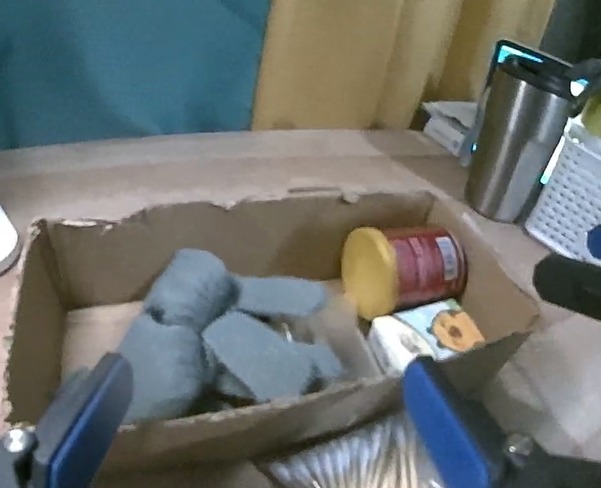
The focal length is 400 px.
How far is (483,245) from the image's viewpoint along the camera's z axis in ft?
0.76

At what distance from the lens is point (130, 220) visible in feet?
0.66

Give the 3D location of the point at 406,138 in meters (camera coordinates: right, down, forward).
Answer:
(0.147, -0.145, 0.526)

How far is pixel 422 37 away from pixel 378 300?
40.7 cm

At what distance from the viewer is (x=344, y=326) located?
22.2 centimetres

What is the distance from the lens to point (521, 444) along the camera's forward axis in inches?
2.76

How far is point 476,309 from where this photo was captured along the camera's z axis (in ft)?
0.78

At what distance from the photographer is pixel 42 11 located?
0.28 m

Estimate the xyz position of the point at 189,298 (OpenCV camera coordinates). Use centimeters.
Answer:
(-5.3, 2.6, 18.5)

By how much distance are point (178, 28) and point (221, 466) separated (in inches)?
15.01

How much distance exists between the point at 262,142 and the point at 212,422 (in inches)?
14.65

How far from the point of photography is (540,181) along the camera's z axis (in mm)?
362

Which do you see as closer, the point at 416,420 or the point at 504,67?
the point at 416,420

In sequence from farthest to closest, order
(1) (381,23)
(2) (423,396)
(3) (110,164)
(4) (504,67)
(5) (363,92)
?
1. (5) (363,92)
2. (1) (381,23)
3. (3) (110,164)
4. (4) (504,67)
5. (2) (423,396)

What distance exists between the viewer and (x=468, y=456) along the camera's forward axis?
0.07 m

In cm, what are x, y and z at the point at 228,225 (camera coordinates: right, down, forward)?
(-4.0, -1.1, 22.5)

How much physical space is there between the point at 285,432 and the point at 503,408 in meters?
0.15

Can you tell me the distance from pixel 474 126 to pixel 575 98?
152mm

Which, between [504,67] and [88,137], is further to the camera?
[88,137]

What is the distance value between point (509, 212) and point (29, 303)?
0.42m

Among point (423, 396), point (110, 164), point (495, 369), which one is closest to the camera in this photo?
point (423, 396)

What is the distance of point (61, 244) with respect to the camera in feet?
0.62

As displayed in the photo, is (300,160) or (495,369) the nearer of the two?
(495,369)
